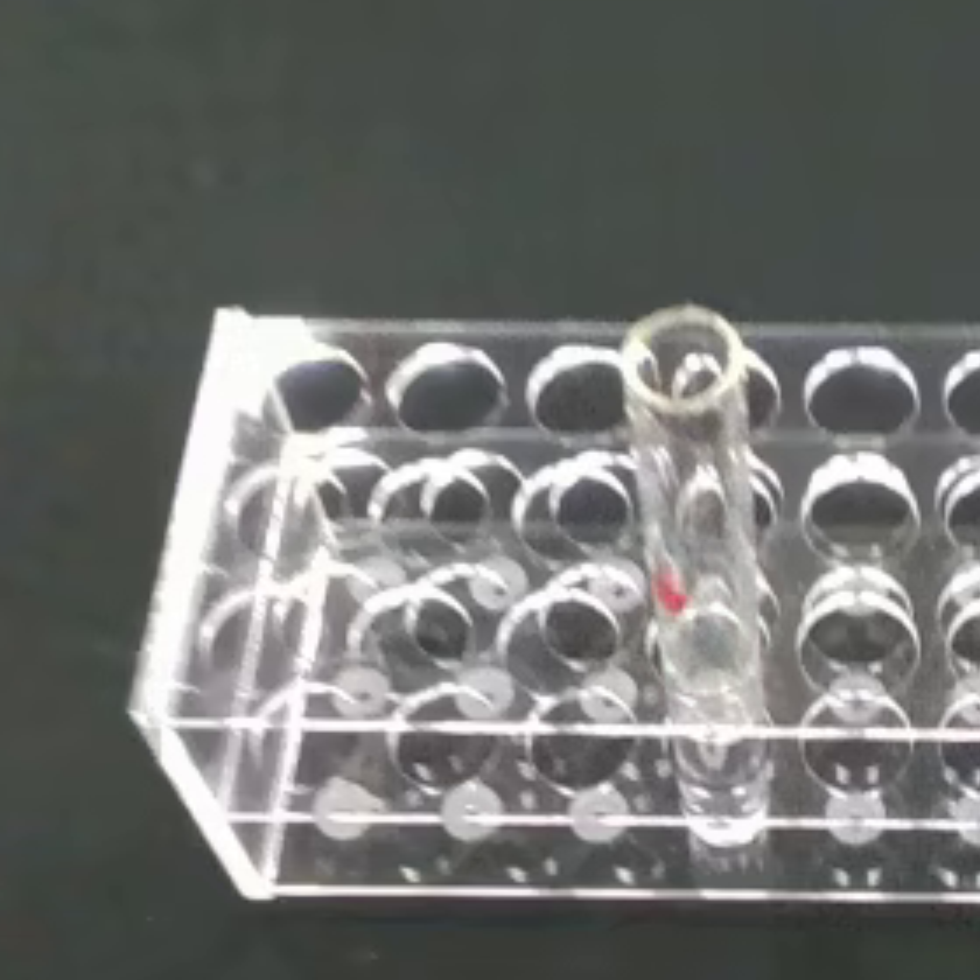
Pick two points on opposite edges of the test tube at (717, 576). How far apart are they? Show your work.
Real span ~ 1.6 cm
Edges: (649, 580), (757, 575)
Span in pixels = sqrt((757 - 649)**2 + (580 - 575)**2) = 108 px
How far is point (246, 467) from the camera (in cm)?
37.0
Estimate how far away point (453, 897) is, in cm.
39.4
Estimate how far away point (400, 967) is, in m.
0.387
